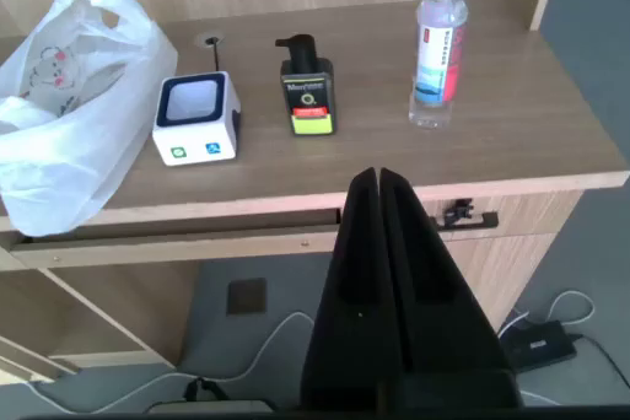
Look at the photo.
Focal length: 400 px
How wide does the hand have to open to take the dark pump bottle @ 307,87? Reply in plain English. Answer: To fit around the dark pump bottle @ 307,87, the fingers should spread 6.3 cm.
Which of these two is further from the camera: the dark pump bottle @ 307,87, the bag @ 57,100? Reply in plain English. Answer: Of the pair the dark pump bottle @ 307,87 and the bag @ 57,100, the one farther out is the bag.
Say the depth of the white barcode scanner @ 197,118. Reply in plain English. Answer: The range from the camera to the white barcode scanner @ 197,118 is 50.9 cm.
